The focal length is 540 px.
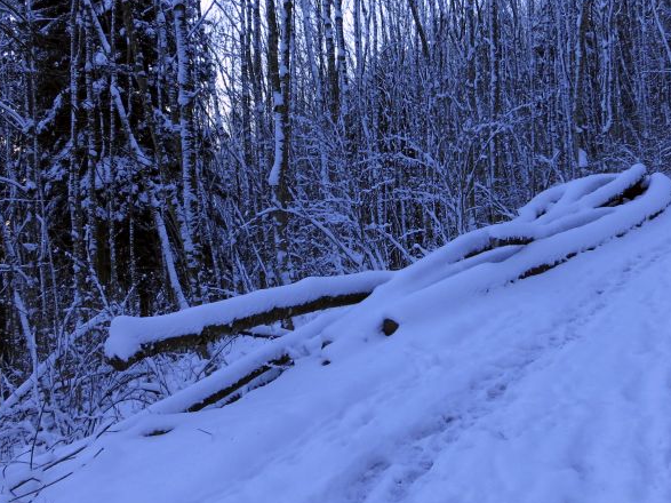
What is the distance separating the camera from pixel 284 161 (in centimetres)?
729

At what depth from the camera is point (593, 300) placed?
4.60 m

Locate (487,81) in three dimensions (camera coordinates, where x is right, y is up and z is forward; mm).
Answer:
(3787, 4218, 12552)

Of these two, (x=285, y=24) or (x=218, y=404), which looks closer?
(x=218, y=404)

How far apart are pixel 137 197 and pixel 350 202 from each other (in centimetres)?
408

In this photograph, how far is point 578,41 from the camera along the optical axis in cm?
1003

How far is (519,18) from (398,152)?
10.8m

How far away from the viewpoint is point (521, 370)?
3474 mm

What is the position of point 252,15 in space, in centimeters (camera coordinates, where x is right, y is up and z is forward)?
(-185, 541, 1210)

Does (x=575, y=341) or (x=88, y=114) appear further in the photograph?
(x=88, y=114)

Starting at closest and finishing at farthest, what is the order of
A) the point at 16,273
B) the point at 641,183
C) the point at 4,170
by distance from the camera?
the point at 16,273 < the point at 641,183 < the point at 4,170

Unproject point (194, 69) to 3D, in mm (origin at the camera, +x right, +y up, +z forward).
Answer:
(-2455, 3290, 9716)

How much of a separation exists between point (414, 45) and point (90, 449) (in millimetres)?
9584

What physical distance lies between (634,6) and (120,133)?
1816cm

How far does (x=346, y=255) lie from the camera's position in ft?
26.1

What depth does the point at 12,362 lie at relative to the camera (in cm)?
1110

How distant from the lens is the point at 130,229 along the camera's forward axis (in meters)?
9.28

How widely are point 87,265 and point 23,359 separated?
135 inches

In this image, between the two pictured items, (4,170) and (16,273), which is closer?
(16,273)

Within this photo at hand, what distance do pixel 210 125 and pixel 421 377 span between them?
8.44 metres

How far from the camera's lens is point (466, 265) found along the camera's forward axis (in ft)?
16.9

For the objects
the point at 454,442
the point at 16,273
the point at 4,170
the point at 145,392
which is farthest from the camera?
the point at 4,170

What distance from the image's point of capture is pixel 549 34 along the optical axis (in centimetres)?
1606
